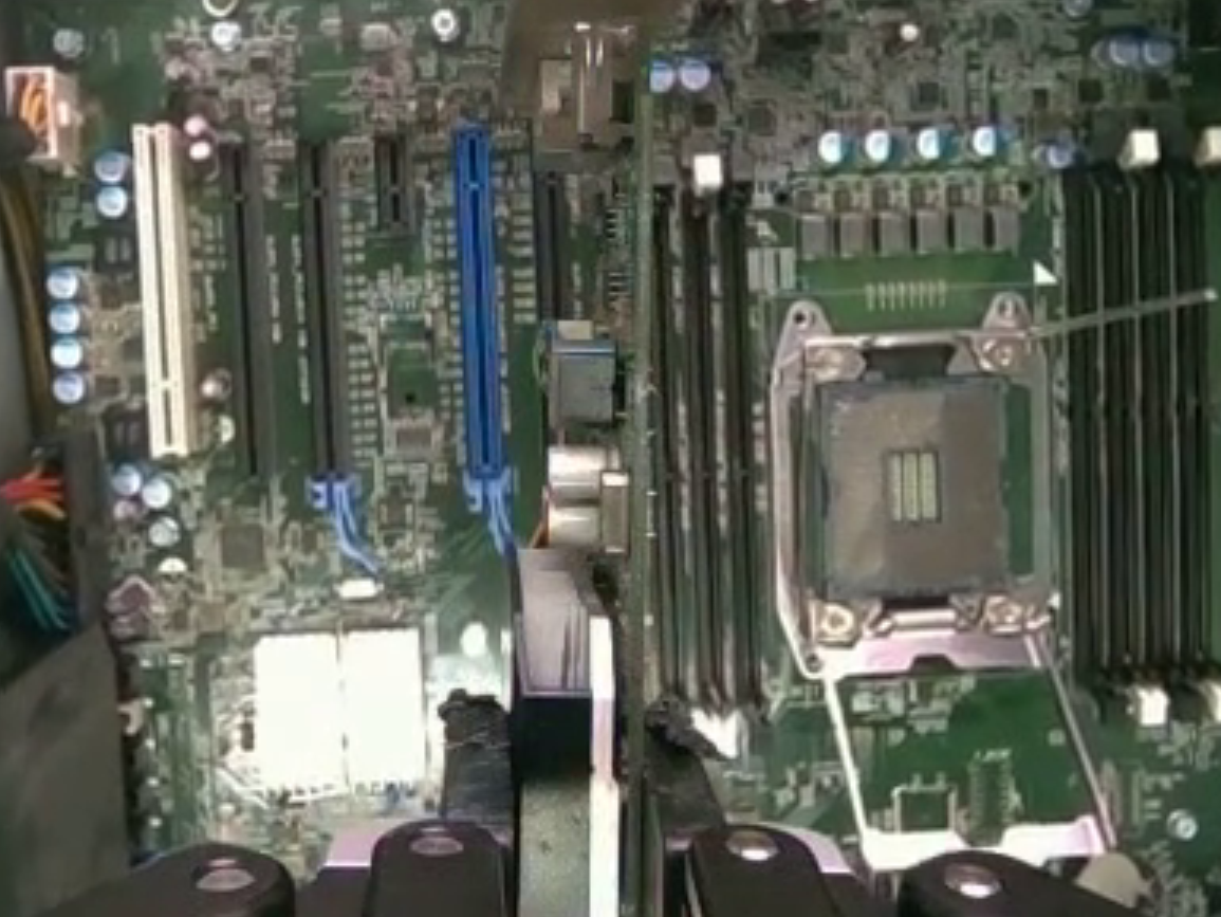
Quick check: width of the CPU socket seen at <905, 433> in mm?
76 millimeters.
